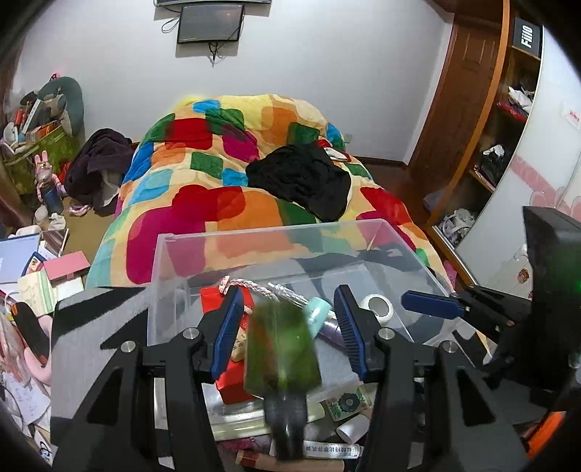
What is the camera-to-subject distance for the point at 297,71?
1306mm

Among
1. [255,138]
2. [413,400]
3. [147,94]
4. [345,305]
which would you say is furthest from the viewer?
[147,94]

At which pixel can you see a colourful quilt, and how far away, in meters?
(232, 174), 0.634 meters

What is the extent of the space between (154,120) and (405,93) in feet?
7.116

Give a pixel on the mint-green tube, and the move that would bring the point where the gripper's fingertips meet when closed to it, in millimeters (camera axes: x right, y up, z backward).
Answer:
(317, 312), offset (26, -42, -78)

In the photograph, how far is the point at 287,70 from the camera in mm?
1280

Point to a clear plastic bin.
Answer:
(171, 276)

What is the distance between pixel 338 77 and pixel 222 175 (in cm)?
144.8

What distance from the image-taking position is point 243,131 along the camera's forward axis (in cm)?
70.3

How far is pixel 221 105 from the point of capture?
68.0 centimetres

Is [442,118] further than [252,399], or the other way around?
[442,118]

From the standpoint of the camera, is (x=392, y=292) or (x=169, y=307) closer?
(x=169, y=307)

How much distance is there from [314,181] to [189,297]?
515 millimetres

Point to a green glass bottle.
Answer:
[281, 356]

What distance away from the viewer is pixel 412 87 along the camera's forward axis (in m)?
1.566

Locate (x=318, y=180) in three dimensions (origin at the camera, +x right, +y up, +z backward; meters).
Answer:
(0.084, 0.162, -0.658)

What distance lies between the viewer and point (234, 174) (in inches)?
25.14

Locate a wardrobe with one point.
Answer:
(501, 145)

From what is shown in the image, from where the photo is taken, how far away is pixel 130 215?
0.386 meters

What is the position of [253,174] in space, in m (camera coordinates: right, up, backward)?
(-0.109, 0.173, -0.627)

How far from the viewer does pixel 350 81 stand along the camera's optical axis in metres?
1.451

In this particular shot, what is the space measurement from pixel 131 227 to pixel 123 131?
1.427 m
